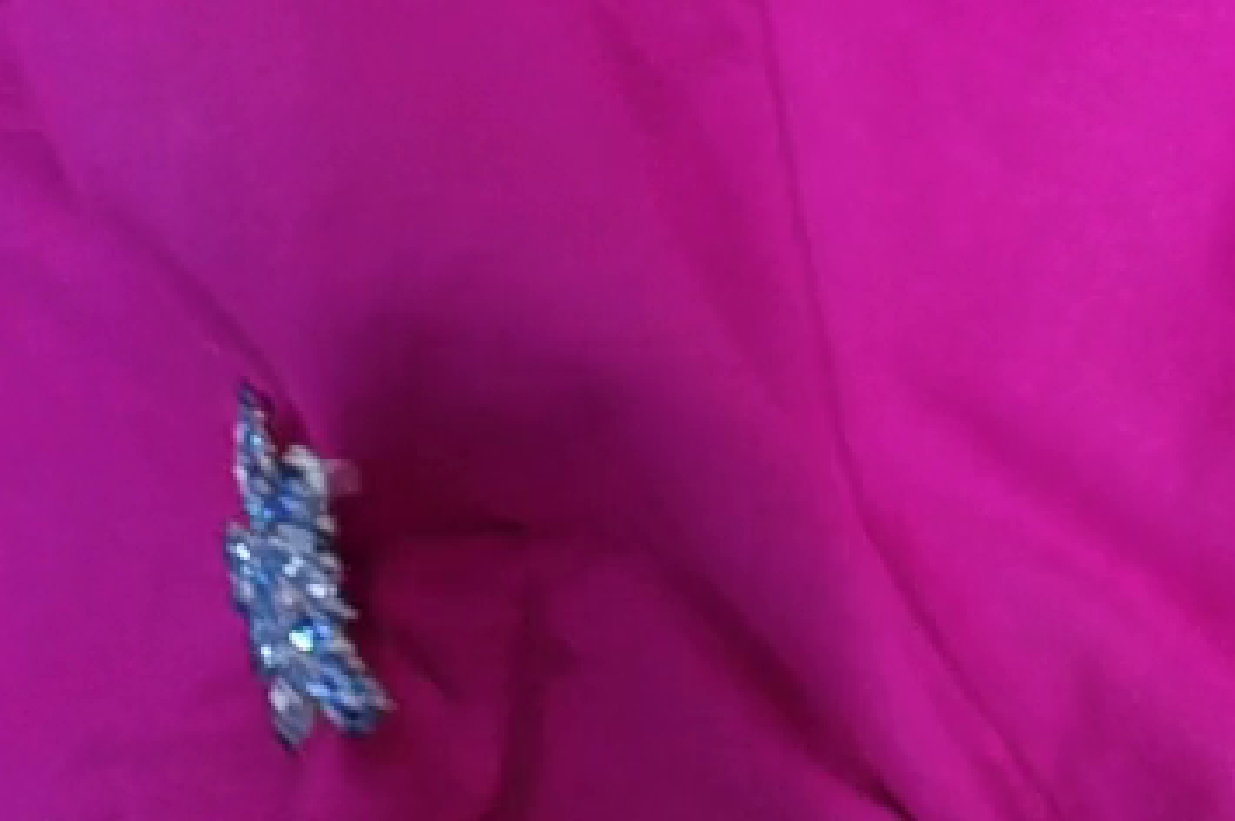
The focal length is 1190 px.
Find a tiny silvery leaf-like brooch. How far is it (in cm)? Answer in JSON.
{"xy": [287, 572], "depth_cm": 12.2}
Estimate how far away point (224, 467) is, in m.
0.140
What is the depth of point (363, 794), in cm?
11.4
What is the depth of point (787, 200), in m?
0.113
